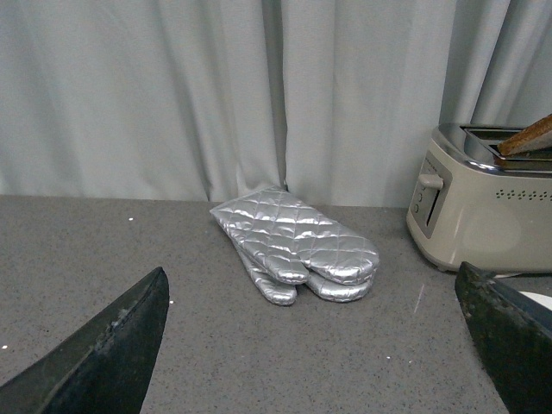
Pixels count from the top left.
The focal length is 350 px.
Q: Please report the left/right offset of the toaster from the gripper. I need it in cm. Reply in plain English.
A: Best guess: 26.0 centimeters to the right.
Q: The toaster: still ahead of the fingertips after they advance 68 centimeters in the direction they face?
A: Nope
